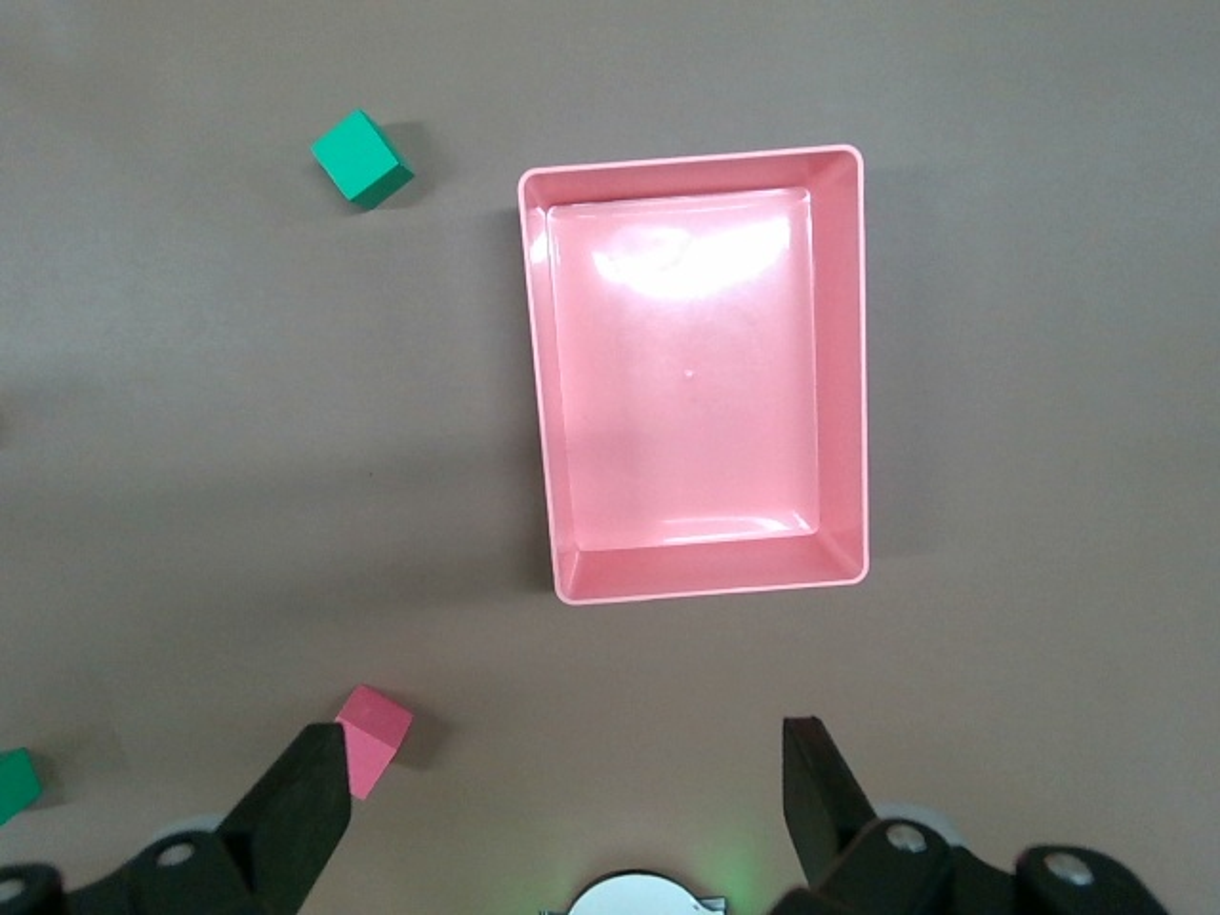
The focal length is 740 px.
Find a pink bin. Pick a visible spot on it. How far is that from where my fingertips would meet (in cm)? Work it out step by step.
Where the fingertips would meet: pixel (565, 729), depth ≈ 16.4 cm
Pink bin: pixel (540, 380), depth ≈ 53.9 cm
Ahead = object depth - fingertip depth = 53.9 - 16.4 = 37.5 cm
Right of the fingertips ≈ -4.3 cm
Down from the fingertips ≈ -11.8 cm
Total distance = sqrt(ahead^2 + right^2 + down^2) = sqrt(37.5^2 + (-4.3)^2 + (-11.8)^2) = 39.5 cm
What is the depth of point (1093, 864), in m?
0.094
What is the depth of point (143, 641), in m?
0.678
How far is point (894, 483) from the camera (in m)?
0.648
